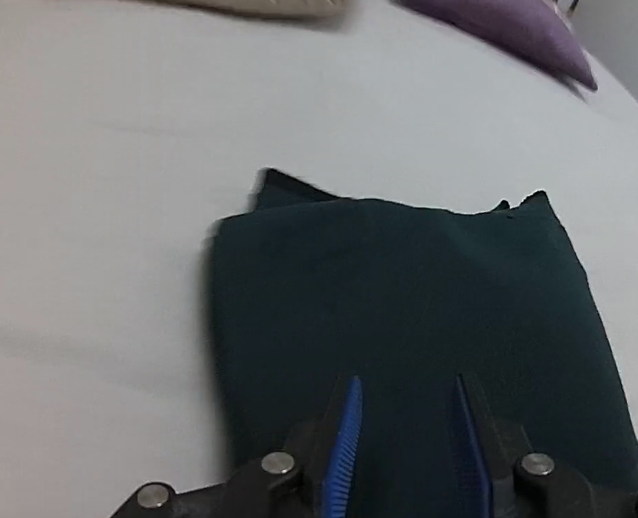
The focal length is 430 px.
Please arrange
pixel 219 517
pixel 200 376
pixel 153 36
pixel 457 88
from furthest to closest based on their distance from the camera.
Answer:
pixel 457 88, pixel 153 36, pixel 200 376, pixel 219 517

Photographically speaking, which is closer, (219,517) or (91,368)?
(219,517)

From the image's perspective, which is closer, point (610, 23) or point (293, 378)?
point (293, 378)

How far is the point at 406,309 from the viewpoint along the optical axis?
0.215 m

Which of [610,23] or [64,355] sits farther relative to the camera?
[610,23]

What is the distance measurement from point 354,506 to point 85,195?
232 mm

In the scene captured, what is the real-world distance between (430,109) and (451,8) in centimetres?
37.8

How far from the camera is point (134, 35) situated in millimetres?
370

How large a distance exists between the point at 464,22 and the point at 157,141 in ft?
2.052

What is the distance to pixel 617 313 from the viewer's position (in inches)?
12.11

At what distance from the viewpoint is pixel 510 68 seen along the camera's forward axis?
24.30 inches

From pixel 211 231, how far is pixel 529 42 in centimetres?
69.9

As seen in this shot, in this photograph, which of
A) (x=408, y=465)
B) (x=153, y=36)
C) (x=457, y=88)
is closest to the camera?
(x=408, y=465)

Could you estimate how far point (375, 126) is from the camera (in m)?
0.370

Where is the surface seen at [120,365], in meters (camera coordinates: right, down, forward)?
(-0.099, 0.050, 0.188)

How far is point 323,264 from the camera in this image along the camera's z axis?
22.6 cm

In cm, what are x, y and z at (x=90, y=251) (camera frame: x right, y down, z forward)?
(-13.2, -0.5, 22.0)

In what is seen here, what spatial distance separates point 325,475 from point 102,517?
0.451 feet

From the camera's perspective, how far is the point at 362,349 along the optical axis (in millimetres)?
201

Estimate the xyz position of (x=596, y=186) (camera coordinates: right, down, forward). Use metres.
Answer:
(0.338, -0.094, 0.443)

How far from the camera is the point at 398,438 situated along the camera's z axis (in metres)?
0.176

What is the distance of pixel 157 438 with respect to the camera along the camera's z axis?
0.173m

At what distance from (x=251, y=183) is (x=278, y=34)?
0.256 meters
